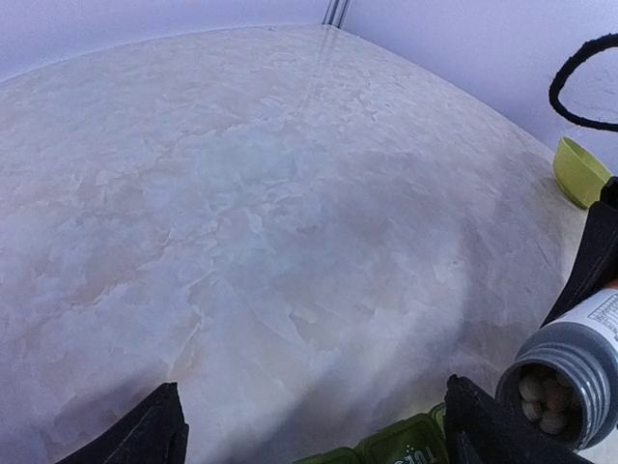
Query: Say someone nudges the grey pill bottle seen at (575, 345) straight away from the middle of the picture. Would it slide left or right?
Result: Right.
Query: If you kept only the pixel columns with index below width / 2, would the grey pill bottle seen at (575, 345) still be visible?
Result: No.
